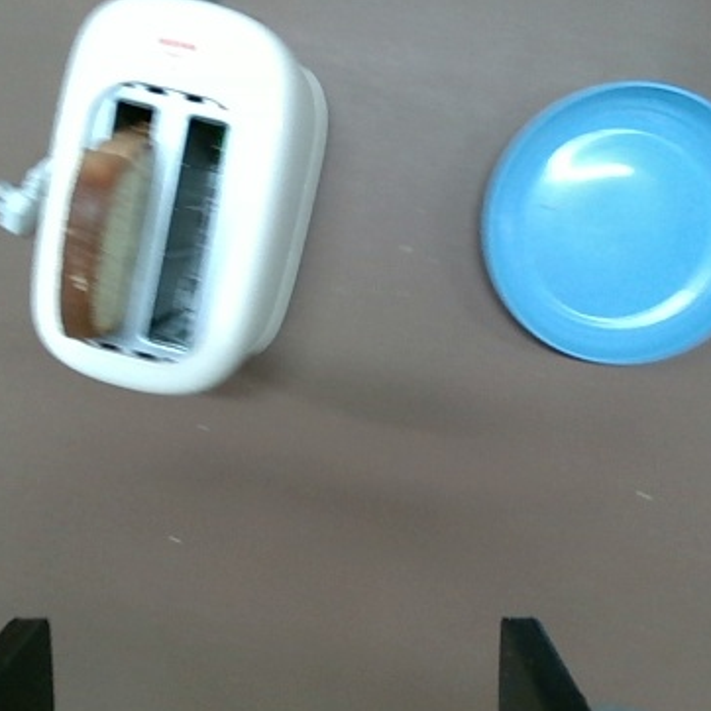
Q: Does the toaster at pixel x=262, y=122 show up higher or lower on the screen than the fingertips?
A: The toaster at pixel x=262, y=122 is higher in the picture.
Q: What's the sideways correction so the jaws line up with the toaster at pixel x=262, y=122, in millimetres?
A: That's 25 millimetres left.
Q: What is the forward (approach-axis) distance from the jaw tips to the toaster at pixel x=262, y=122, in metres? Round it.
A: 0.26 metres in the pointing direction.
